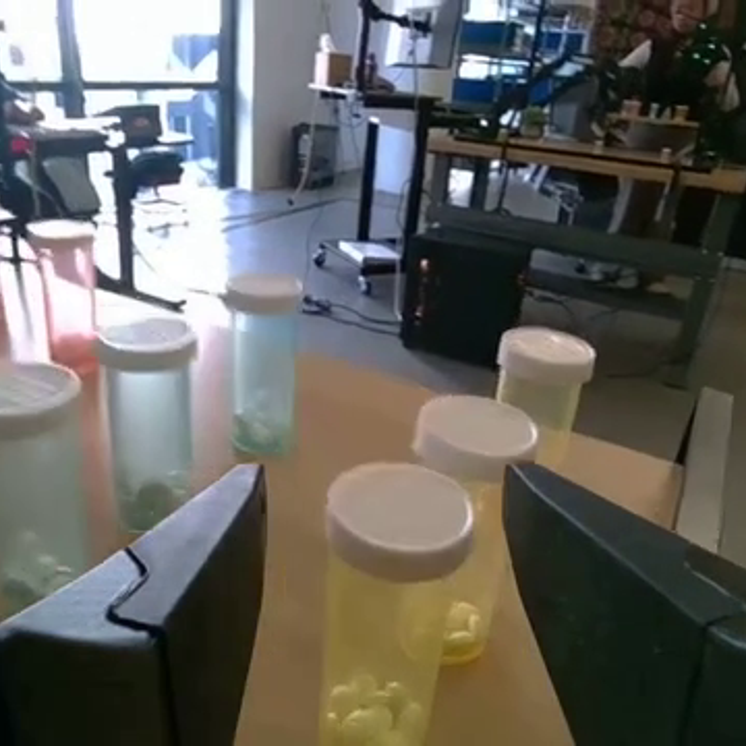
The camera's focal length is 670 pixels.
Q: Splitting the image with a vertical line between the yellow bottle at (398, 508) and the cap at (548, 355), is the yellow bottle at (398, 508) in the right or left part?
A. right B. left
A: B.
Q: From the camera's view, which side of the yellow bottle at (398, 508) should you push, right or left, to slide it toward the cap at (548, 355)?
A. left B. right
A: A.
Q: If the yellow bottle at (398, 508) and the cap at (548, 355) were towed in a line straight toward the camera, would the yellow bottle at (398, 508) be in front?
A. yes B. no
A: A.
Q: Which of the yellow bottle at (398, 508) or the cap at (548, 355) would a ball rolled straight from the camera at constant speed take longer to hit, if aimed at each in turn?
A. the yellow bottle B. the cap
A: B.
